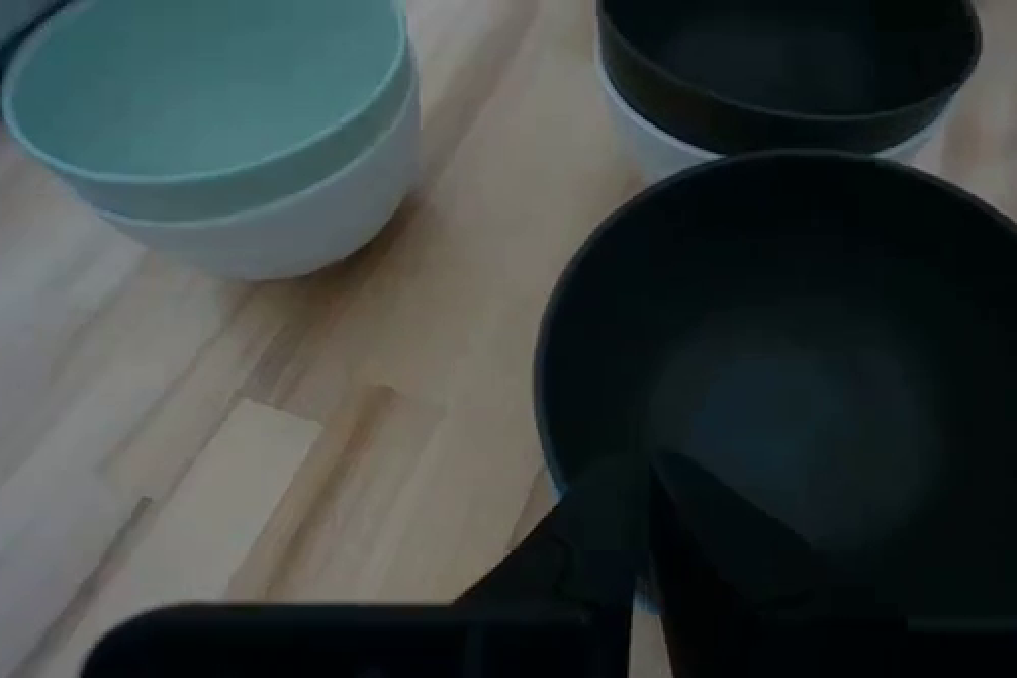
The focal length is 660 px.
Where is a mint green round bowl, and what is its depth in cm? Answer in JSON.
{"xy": [191, 104], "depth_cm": 30.5}
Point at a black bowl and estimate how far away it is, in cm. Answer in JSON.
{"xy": [815, 330], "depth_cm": 23.4}
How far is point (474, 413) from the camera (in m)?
0.276
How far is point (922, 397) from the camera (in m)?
0.220
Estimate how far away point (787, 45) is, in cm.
33.0
